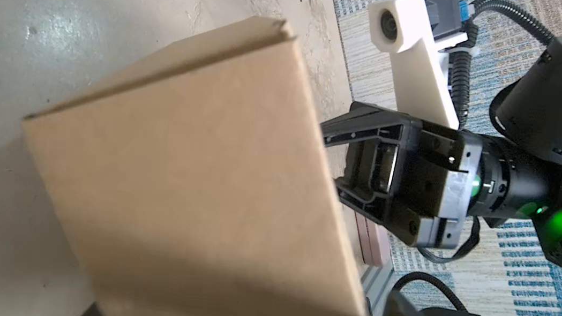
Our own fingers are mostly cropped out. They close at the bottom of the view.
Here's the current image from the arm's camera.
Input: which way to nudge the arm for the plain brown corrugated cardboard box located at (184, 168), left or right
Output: left
